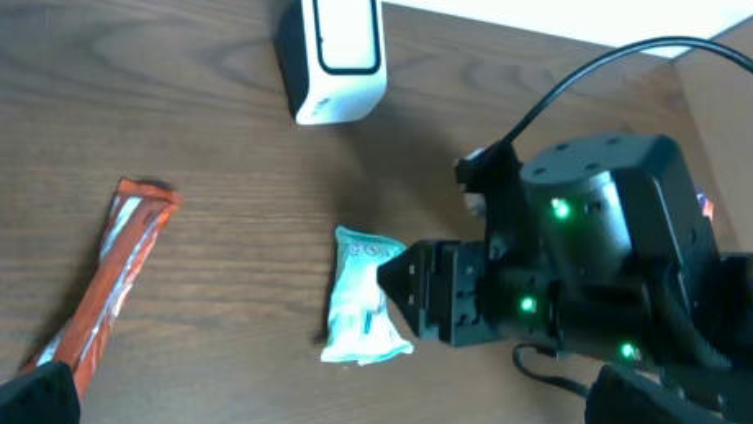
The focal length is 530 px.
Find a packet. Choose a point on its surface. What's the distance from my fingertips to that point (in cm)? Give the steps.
Where the fingertips would meet: pixel (326, 392), depth ≈ 9.5 cm
Packet: pixel (365, 341), depth ≈ 46.6 cm
Forward = object depth - fingertip depth = 46.6 - 9.5 = 37.1 cm
Right of the fingertips ≈ 3.1 cm
Down from the fingertips ≈ 8.7 cm
Distance = sqrt(forward^2 + right^2 + down^2) = sqrt(37.1^2 + 3.1^2 + 8.7^2) = 38.2 cm
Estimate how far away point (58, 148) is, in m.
0.416
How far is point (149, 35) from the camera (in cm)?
48.2
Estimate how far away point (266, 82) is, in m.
0.528
